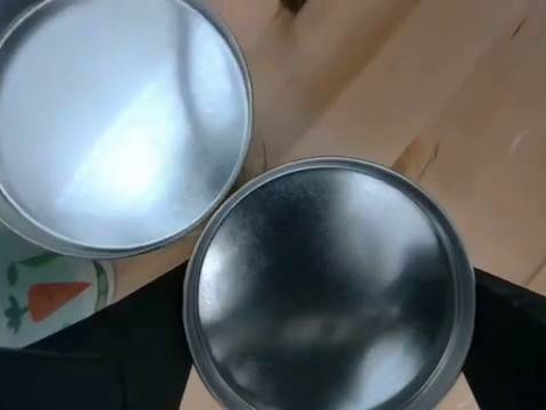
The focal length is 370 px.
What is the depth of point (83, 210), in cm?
8.7
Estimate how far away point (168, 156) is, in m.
0.086
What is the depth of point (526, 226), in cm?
18.3
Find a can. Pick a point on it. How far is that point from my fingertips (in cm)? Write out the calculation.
Where the fingertips would meet: at (326, 270), depth ≈ 10.9 cm
Can: at (329, 290), depth ≈ 8.5 cm
Ahead = object depth - fingertip depth = 8.5 - 10.9 = -2.4 cm
Right of the fingertips ≈ -0.2 cm
Down from the fingertips ≈ 0.1 cm
Distance = √(ahead² + right² + down²) = √((-2.4)² + (-0.2)² + 0.1²) = 2.4 cm
